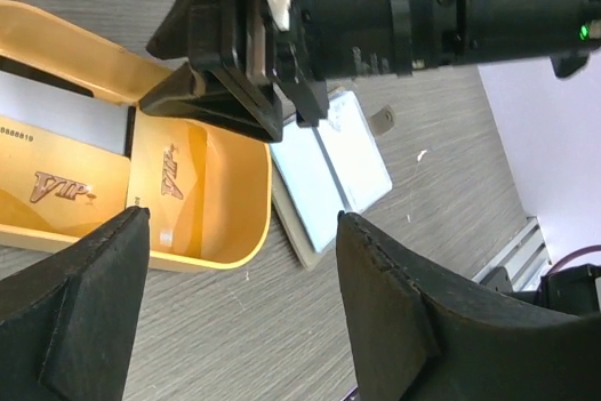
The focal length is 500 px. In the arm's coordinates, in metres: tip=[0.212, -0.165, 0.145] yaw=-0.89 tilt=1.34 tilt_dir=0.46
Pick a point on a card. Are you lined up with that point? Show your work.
Card: pixel (32, 181)
Going straight down, the gripper lands at: (53, 267)
Gap right in the image ≈ -0.021 m
Gap up in the image ≈ 0.038 m
Image right, in the arm's axes = (cos(yaw), sin(yaw)) = (cos(-0.89), sin(-0.89)) = (0.629, -0.777)
Image up, in the arm's axes = (-sin(yaw), cos(yaw)) = (0.777, 0.629)
Move = gap right × image right + gap up × image up = -0.021 × (0.629, -0.777) + 0.038 × (0.777, 0.629) = (0.016, 0.040) m
Target = tip + move = (0.212, -0.165) + (0.016, 0.040) = (0.228, -0.125) m
Distance to move = √(0.016² + 0.040²) = 0.043 m
Lined up (within 0.02 m)? 0.043 ≥ 0.02, so no
